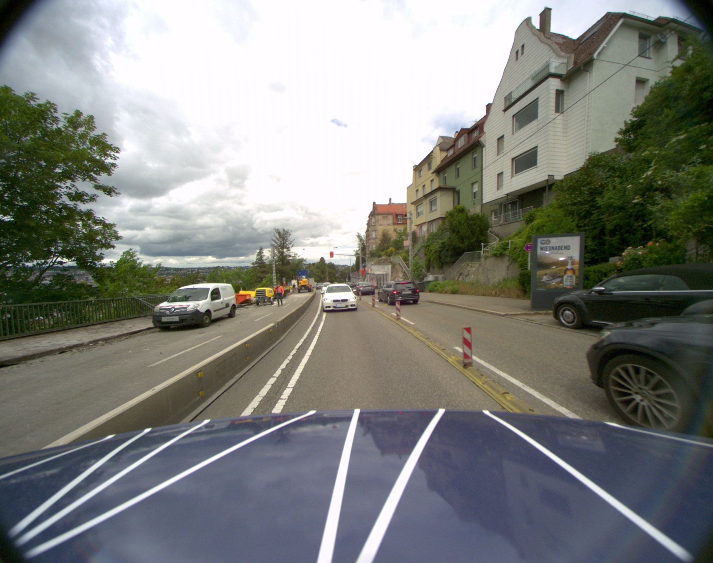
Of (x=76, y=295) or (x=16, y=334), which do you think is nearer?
(x=16, y=334)

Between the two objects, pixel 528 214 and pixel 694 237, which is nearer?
pixel 694 237

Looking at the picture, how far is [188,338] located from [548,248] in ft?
41.2

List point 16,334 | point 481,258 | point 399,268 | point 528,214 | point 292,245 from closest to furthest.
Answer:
point 16,334
point 481,258
point 528,214
point 399,268
point 292,245

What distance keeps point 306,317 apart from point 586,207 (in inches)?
541

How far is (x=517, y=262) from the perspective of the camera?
14971mm

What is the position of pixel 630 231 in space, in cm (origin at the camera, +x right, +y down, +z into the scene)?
(1068, -206, 983)

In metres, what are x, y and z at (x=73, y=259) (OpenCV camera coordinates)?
(-13.82, -1.20, 12.18)

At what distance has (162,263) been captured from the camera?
23.4m

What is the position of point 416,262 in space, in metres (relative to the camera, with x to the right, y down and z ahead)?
(6.45, -2.35, 27.58)

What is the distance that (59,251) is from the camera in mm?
11730

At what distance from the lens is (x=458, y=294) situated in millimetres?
18079

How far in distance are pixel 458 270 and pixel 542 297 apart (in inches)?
505

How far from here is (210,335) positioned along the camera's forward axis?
894 cm

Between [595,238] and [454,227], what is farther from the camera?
[454,227]

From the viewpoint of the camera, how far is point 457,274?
77.9 feet

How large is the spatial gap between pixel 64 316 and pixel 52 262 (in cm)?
488

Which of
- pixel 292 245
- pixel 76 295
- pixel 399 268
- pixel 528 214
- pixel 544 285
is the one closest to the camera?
pixel 544 285

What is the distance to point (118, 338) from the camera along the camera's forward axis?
8549 mm

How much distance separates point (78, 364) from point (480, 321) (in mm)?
11315

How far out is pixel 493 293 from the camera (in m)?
14.6

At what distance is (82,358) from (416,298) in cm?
1253

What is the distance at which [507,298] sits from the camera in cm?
1331
